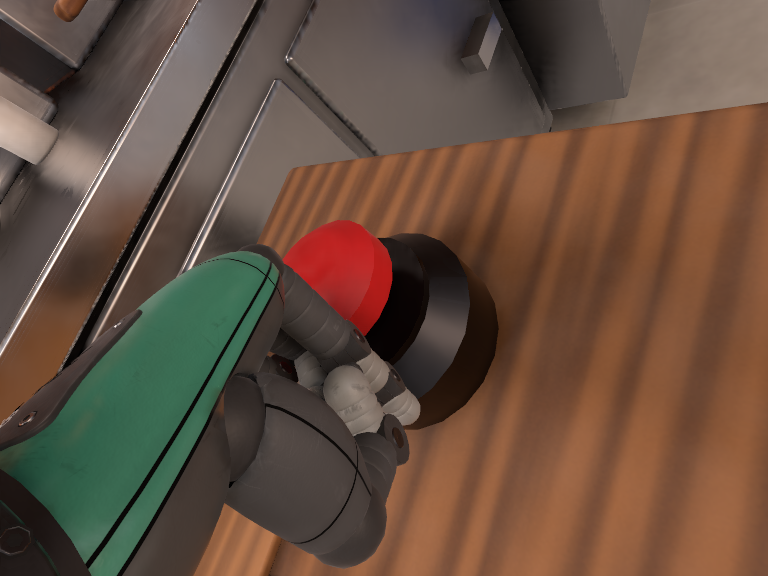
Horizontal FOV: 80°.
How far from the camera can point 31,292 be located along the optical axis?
378 mm

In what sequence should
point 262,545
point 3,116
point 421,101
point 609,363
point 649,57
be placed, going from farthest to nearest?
point 649,57, point 421,101, point 3,116, point 262,545, point 609,363

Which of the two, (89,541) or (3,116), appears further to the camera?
(3,116)

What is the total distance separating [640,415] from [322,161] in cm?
53.0

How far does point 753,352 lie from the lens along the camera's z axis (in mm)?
177

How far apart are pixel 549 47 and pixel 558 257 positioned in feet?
3.429

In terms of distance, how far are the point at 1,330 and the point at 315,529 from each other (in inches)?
16.23

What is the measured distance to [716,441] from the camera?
173 millimetres

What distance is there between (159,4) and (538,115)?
34.11 inches

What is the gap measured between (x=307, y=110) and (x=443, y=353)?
48.8cm

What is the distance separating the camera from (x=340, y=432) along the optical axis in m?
0.106

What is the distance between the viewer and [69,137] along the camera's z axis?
0.563 m

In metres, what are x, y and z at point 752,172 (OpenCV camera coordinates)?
(0.165, -0.052, 0.204)

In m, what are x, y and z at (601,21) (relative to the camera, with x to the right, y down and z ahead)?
(0.466, -0.571, 0.974)

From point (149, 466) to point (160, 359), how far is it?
2.2 cm

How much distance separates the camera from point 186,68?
0.453 meters

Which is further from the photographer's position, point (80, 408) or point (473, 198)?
point (473, 198)

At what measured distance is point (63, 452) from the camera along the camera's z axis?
6.9cm

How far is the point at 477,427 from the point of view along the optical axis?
23.0 centimetres

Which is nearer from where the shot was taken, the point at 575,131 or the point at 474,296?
the point at 474,296

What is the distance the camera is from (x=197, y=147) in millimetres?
509

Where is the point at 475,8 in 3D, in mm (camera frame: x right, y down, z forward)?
(176, -539, 876)

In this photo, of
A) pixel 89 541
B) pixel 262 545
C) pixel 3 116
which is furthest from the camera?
pixel 3 116
